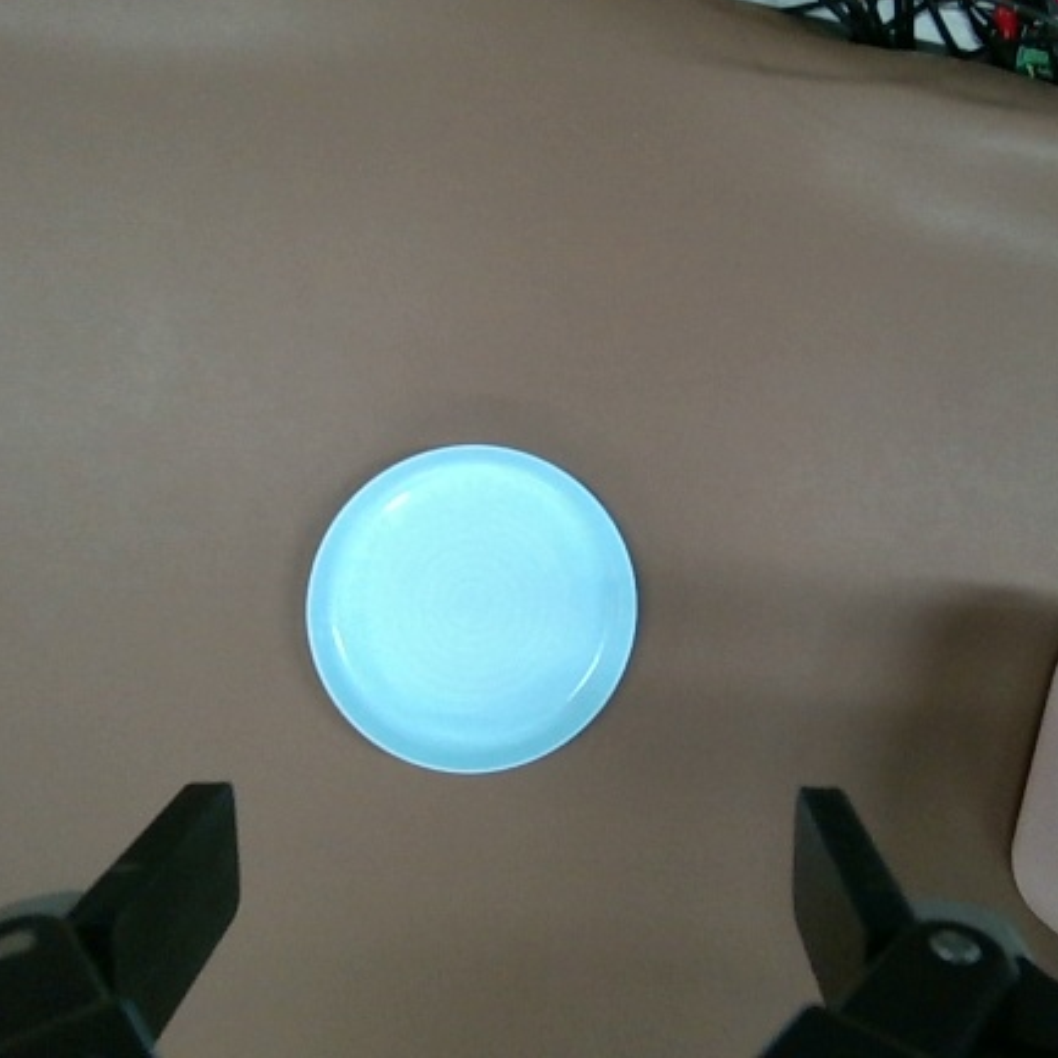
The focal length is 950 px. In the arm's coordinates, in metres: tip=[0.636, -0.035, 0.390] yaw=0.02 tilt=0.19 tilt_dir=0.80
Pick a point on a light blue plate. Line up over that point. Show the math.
Light blue plate: at (472, 592)
Where the gripper would land: (467, 622)
Error right in the image ≈ 0.003 m
Error up in the image ≈ 0.017 m
Image right, in the arm's axes = (cos(yaw), sin(yaw)) = (cos(0.02), sin(0.02)) = (1.000, 0.020)
Image up, in the arm's axes = (-sin(yaw), cos(yaw)) = (-0.020, 1.000)
Move = error right × image right + error up × image up = 0.003 × (1.000, 0.020) + 0.017 × (-0.020, 1.000) = (0.003, 0.017) m
Goal = tip + move = (0.636, -0.035) + (0.003, 0.017) = (0.639, -0.018) m
Length of the move = √(0.003² + 0.017²) = 0.017 m
Already lined up (within 0.02 m)? 0.017 < 0.02, so yes
